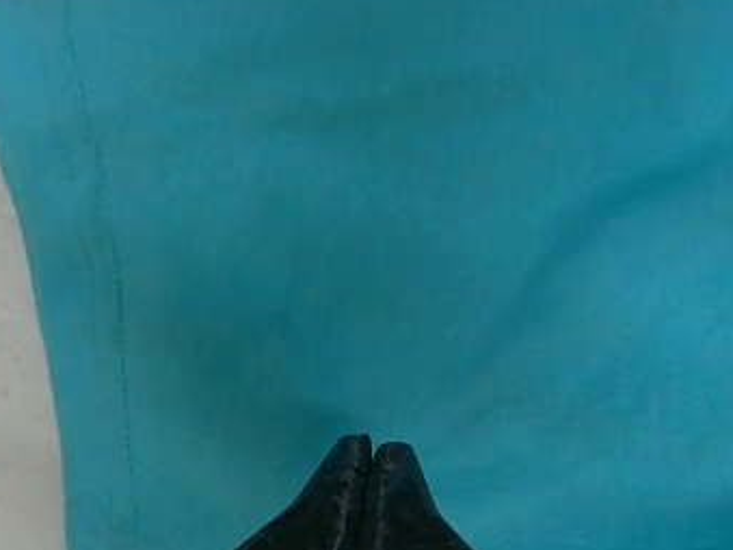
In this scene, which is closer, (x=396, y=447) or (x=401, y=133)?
(x=396, y=447)

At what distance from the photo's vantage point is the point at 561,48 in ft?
0.49

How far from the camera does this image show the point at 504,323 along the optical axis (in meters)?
0.16

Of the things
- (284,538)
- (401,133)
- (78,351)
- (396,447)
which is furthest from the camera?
(78,351)

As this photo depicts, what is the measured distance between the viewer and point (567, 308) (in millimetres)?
160

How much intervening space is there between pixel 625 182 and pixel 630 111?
0.040 feet

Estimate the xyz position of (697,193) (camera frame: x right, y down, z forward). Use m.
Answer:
(0.059, -0.014, 0.150)

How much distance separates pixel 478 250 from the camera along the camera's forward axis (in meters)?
0.16

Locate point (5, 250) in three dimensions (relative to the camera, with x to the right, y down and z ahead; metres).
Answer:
(-0.077, -0.005, 0.187)

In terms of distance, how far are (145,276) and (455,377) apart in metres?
0.07

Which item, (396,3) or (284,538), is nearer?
(284,538)

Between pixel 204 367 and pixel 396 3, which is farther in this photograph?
pixel 204 367

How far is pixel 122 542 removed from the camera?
0.20 m

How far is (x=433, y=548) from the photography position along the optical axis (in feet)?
0.30

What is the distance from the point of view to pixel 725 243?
15.1 centimetres

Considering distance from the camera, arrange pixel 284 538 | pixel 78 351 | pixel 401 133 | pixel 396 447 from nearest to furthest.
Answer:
pixel 284 538 < pixel 396 447 < pixel 401 133 < pixel 78 351

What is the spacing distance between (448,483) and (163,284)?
72mm

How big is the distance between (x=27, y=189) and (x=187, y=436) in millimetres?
61

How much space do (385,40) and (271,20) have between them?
0.069 ft

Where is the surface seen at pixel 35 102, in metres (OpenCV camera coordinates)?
(-0.065, -0.033, 0.175)

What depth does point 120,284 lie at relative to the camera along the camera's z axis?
0.18 m

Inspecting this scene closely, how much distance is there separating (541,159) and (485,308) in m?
0.03

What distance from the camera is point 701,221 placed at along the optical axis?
151 millimetres
